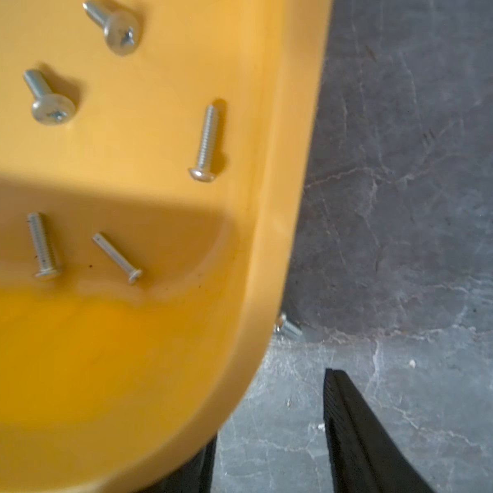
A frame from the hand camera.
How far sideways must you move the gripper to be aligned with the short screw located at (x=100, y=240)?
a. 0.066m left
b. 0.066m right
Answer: a
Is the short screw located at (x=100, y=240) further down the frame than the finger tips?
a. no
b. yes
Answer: a
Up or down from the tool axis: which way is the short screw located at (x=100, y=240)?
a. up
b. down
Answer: a
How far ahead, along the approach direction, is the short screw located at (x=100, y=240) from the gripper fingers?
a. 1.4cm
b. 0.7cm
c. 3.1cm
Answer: c
